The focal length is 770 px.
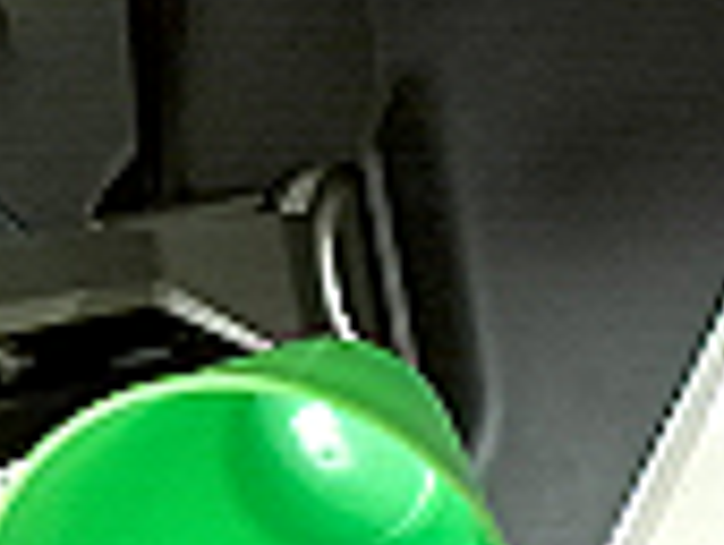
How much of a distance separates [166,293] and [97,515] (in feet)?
0.52

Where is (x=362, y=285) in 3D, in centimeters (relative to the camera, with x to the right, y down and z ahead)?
(0.0, 0.6, 39.1)

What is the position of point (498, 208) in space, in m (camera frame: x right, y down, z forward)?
(0.074, -0.035, 0.412)

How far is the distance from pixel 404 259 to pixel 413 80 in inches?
4.19

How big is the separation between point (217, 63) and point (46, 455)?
0.47 m

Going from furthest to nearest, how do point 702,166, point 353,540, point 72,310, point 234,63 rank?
point 234,63 > point 702,166 > point 72,310 > point 353,540

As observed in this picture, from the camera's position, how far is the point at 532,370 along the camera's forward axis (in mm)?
402

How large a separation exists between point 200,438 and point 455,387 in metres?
0.25

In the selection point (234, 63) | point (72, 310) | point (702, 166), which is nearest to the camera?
point (72, 310)

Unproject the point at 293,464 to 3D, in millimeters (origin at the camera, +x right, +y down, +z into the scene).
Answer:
(-17, 47, 191)

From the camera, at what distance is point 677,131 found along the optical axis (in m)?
0.38

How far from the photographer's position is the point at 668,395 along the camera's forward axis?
1.228 ft

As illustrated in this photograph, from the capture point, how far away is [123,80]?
55.3 cm

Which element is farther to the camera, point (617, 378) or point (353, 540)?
point (617, 378)

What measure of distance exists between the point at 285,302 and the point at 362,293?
53mm

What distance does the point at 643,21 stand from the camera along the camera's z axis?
0.39 m

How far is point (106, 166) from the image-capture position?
55.7 centimetres

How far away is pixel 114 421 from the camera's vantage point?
14.2 centimetres

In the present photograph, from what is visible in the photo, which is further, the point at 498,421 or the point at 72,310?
the point at 498,421

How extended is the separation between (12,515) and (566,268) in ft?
1.03

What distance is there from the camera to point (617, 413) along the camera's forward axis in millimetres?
384

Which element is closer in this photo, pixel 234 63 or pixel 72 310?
pixel 72 310

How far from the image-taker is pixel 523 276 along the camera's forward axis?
40.5 cm
